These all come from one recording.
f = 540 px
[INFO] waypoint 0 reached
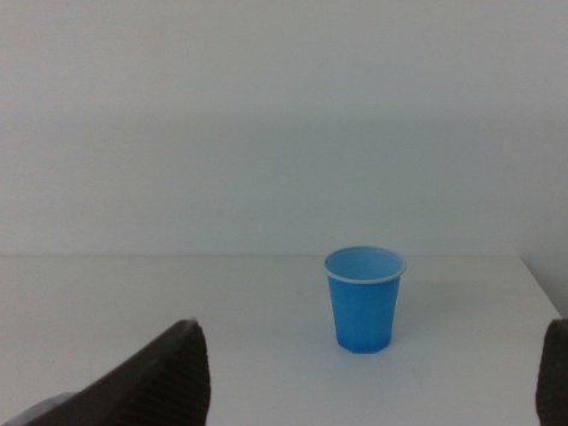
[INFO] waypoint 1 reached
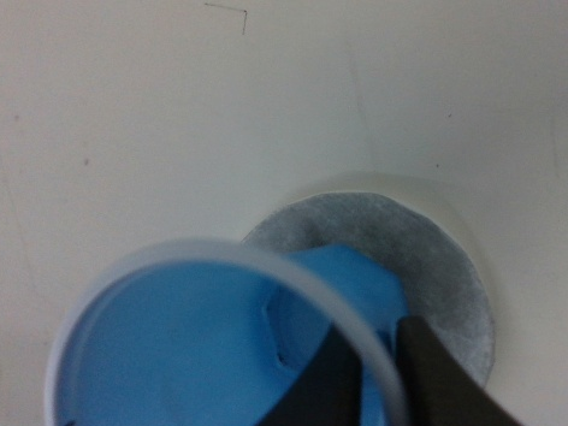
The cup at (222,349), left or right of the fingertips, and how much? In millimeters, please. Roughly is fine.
43 mm to the left
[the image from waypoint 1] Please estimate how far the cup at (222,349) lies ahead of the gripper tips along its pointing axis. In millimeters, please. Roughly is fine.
35 mm
